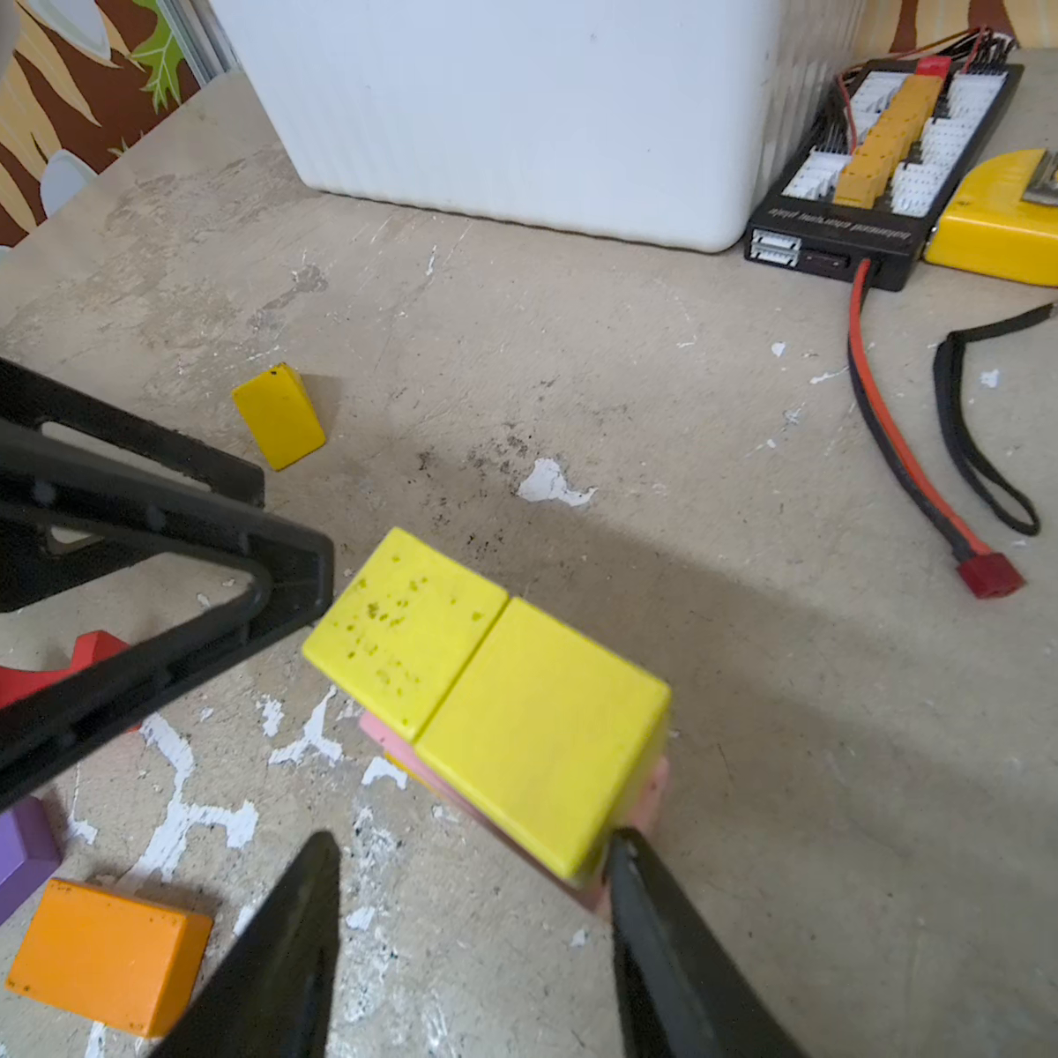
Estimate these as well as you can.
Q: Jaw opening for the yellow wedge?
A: That'd be about 3.2 centimeters.
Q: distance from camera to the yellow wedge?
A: Close to 28.8 centimeters.
